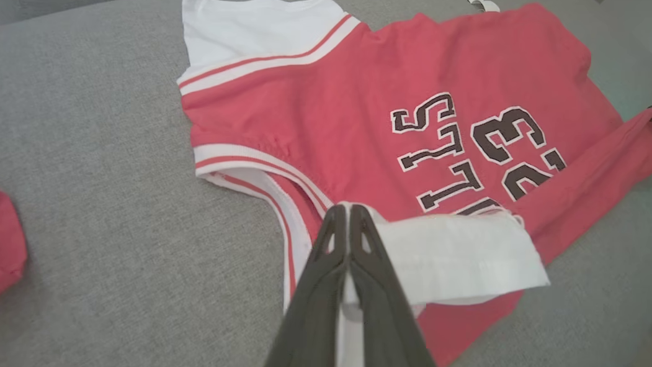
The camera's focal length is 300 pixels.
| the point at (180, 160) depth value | 0.19 m. |
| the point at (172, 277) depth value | 0.16 m. |
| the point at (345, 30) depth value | 0.26 m. |
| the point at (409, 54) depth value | 0.26 m. |
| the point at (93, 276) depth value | 0.16 m. |
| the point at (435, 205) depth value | 0.20 m. |
